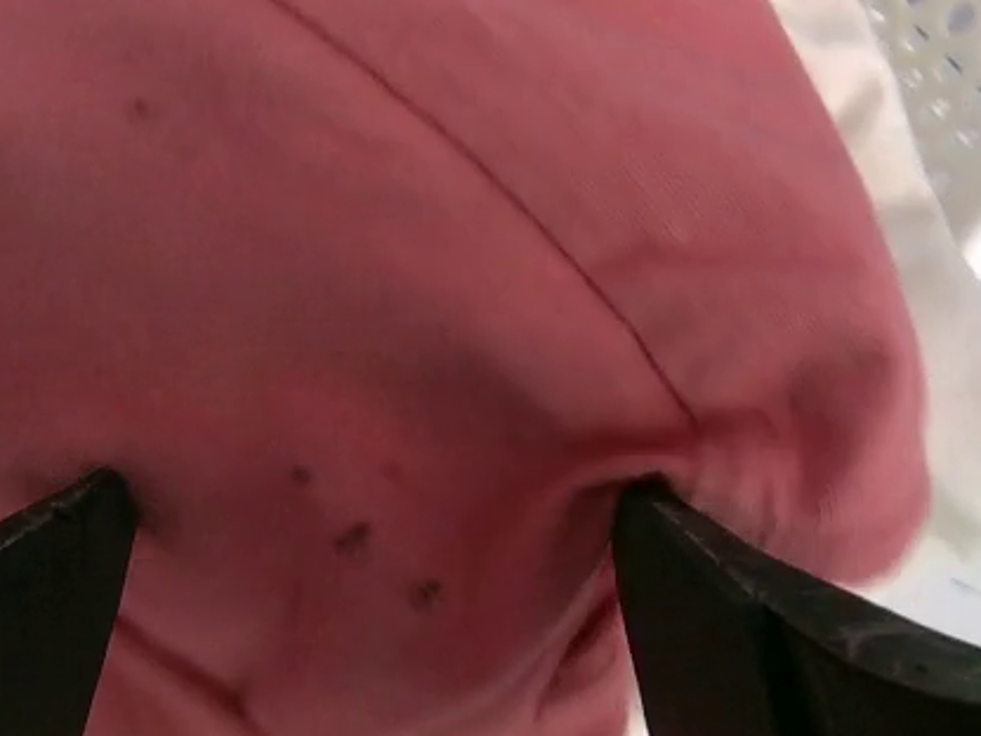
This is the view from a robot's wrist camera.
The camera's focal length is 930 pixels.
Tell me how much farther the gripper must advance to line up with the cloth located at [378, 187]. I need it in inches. 1.0
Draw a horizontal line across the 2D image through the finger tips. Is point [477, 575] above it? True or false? False.
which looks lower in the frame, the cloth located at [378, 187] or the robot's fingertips The robot's fingertips.
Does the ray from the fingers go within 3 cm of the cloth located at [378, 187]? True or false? False.
